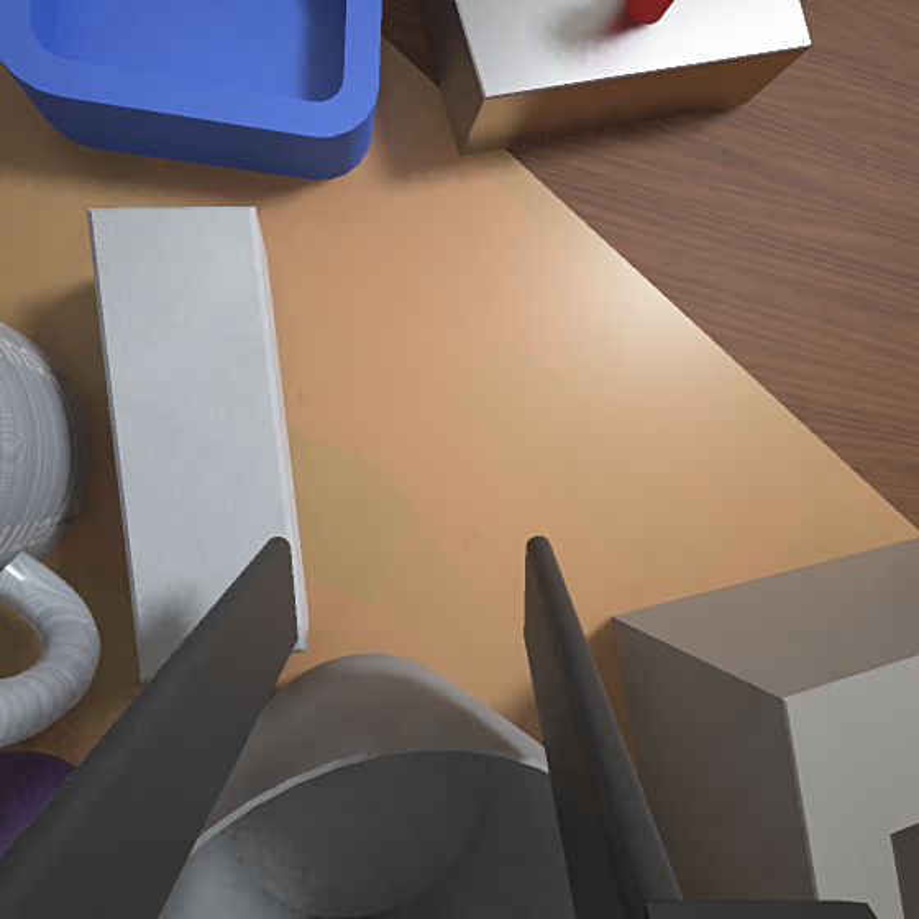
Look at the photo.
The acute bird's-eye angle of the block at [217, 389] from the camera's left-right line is 83 degrees.
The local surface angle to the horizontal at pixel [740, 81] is 90 degrees.
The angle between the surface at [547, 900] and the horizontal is 82 degrees.
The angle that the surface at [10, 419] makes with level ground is 89 degrees.
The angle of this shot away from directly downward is 13 degrees.
